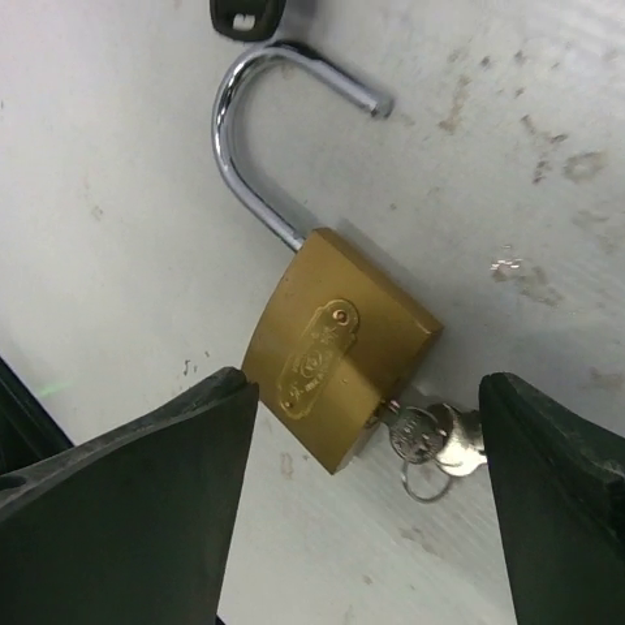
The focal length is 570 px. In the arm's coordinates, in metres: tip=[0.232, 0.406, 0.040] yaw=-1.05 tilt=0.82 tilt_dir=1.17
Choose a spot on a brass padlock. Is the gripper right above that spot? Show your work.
Brass padlock: at (344, 337)
Where the gripper would land: (402, 360)
Error right in the image ≈ -0.019 m
Error up in the image ≈ 0.004 m
Image right, in the arm's axes = (cos(yaw), sin(yaw)) = (cos(-1.05), sin(-1.05)) = (0.498, -0.867)
Image up, in the arm's axes = (-sin(yaw), cos(yaw)) = (0.867, 0.498)
Move = error right · image right + error up · image up = -0.019 · (0.498, -0.867) + 0.004 · (0.867, 0.498) = (-0.006, 0.018) m
New position = tip + move = (0.232, 0.406) + (-0.006, 0.018) = (0.226, 0.424) m
Length of the move = √((-0.006)² + 0.018²) = 0.019 m
Lined up (within 0.02 m)? 0.019 < 0.02, so yes
